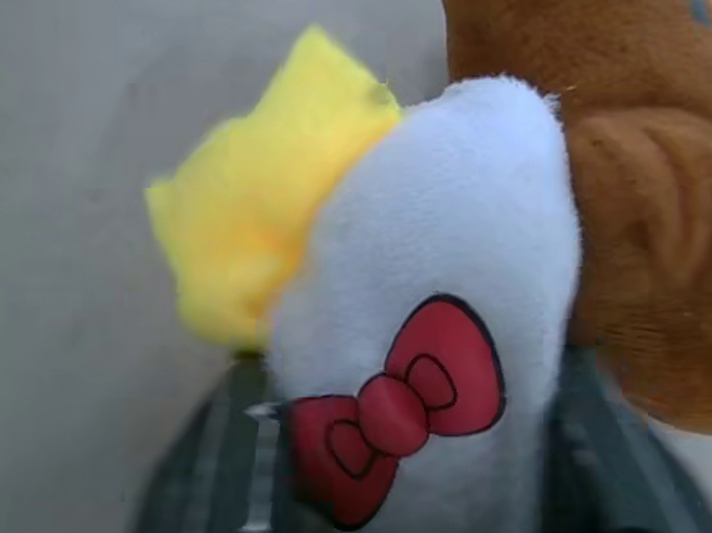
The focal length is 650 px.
(1) Which object lies further away from the lens, pixel (244, 399) or pixel (43, 80)? Return JSON.
Solution: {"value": "pixel (43, 80)"}
(2) How far is pixel (648, 296) from me, looking through this camera? In cm, please. Return JSON.
Solution: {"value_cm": 8.8}
(3) Camera distance of pixel (352, 386)? In cm, please. Return JSON.
Solution: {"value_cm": 7.4}
(4) What's the camera depth reading for the white plush toy at (449, 234)? In cm, please. Return JSON.
Solution: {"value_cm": 7.3}
(5) For this image, determine the depth of pixel (658, 486). In cm, please. Return JSON.
Solution: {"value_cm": 6.3}
(6) Say how far the white plush toy at (449, 234) is from pixel (648, 296). In cm, please. Return JSON.
Solution: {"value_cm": 3.3}
